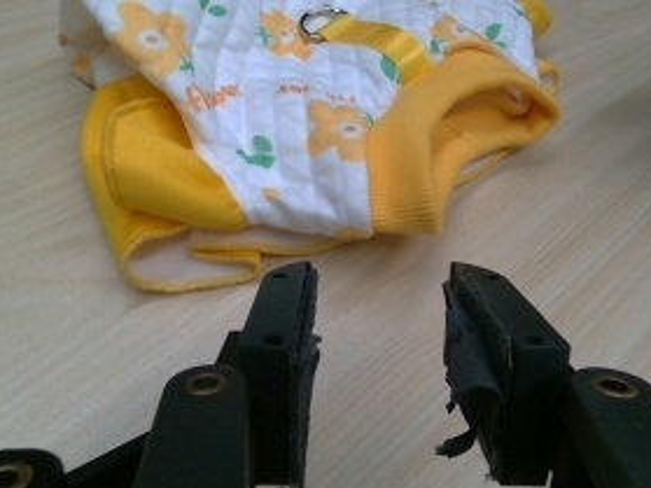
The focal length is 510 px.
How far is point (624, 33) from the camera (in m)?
0.33
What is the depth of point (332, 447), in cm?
14.1
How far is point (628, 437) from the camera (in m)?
0.06
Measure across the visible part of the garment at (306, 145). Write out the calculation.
True span: about 17.5 cm
Endpoints: (82, 145), (521, 145)
Span in pixels = 521 - 82 = 439 px
